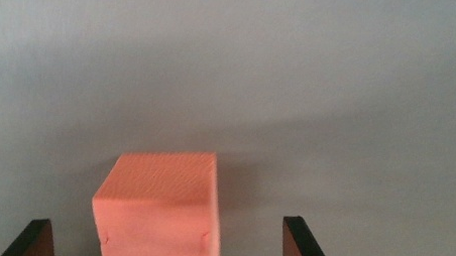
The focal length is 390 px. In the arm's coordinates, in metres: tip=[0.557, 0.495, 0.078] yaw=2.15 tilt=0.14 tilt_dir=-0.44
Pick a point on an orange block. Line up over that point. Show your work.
Orange block: at (156, 201)
Going straight down, the gripper lands at: (175, 201)
Error right in the image: about -0.008 m
Error up in the image: about 0.002 m
Image right, in the arm's axes = (cos(yaw), sin(yaw)) = (cos(2.15), sin(2.15)) = (-0.547, 0.837)
Image up, in the arm's axes = (-sin(yaw), cos(yaw)) = (-0.837, -0.547)
Move = error right * image right + error up * image up = -0.008 * (-0.547, 0.837) + 0.002 * (-0.837, -0.547) = (0.003, -0.008) m
Target = tip + move = (0.557, 0.495) + (0.003, -0.008) = (0.560, 0.487) m
Length of the move = sqrt(0.003^2 + (-0.008)^2) = 0.009 m
Lined up already (within 0.02 m)? 0.009 < 0.02, so yes
